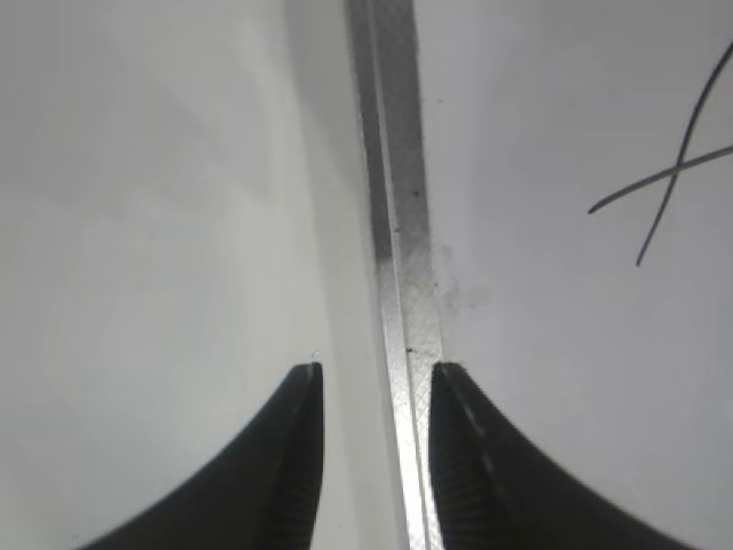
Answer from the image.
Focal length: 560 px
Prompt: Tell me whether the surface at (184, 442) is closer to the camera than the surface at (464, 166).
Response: no

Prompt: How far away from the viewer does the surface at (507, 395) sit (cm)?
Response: 21.5

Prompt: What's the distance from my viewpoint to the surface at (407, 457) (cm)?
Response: 21.8

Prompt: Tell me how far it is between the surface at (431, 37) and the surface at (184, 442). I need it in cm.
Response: 17.3

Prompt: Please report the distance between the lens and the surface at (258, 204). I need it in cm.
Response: 19.5

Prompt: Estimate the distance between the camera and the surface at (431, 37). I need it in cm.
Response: 17.9

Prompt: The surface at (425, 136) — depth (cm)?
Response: 18.7

